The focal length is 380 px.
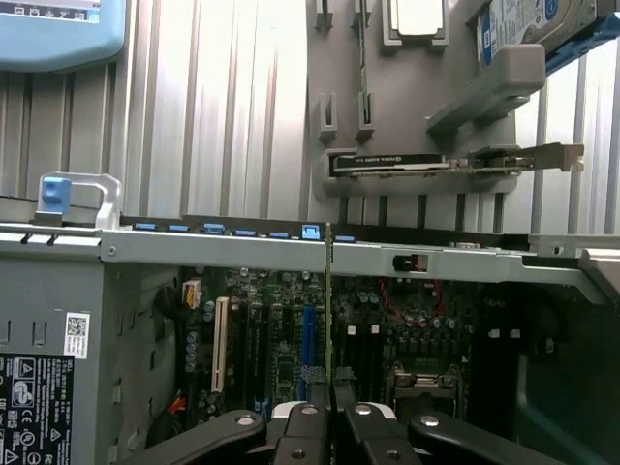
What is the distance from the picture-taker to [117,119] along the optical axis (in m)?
0.37

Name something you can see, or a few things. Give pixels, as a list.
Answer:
- ram [327, 309]

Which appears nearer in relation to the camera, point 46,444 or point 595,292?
point 46,444

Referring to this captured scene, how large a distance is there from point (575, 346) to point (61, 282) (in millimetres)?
367

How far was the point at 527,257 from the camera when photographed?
0.771 ft

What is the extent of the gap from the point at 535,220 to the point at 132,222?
0.41 m

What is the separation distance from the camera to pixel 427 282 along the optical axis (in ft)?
1.21

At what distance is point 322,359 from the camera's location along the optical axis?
0.36 m

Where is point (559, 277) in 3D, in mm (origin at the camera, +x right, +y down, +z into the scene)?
(156, 25, 235)

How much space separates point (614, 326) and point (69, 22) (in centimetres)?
50.5

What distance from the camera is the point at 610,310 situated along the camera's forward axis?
0.27 meters

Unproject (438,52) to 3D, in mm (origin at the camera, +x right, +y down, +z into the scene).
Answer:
(129, -184, 377)

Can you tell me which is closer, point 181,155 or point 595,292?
point 595,292

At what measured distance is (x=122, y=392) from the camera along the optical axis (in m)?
0.25

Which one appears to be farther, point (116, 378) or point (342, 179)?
point (342, 179)

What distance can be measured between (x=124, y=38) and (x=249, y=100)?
0.13m

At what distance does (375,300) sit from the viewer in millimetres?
358

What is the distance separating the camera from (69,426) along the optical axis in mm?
214
